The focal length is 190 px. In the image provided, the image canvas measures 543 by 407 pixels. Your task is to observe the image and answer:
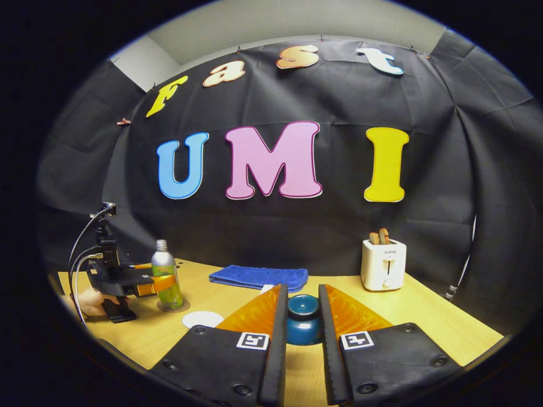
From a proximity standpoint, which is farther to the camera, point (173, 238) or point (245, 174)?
point (173, 238)

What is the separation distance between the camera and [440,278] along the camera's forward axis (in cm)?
34.3

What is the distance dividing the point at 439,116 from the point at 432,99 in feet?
0.30

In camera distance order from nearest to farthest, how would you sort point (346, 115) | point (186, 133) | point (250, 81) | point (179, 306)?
point (179, 306)
point (346, 115)
point (250, 81)
point (186, 133)

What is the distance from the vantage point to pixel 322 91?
55.0cm

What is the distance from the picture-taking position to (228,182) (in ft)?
2.21

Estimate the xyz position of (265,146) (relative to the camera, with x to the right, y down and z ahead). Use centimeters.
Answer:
(-2.7, -23.2, 62.1)

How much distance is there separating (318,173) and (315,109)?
0.28 metres

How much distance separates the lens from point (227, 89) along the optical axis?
2.265ft

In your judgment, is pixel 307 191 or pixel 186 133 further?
pixel 186 133

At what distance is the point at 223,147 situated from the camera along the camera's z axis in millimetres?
680

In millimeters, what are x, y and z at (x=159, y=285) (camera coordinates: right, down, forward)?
(-241, 184, 288)

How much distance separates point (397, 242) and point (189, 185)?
807 mm

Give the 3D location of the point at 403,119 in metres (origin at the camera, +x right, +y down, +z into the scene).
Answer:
(0.432, -0.337, 0.435)

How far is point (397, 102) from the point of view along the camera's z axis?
0.44m

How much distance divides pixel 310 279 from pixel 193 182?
0.63 meters

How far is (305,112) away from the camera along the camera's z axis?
0.58 metres

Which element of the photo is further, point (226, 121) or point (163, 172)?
point (163, 172)

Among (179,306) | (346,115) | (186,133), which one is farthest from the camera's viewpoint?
(186,133)

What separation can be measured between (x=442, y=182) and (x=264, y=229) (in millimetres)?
645

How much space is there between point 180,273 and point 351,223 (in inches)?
27.55

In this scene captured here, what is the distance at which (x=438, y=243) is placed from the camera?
376 mm

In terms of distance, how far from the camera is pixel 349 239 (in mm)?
557
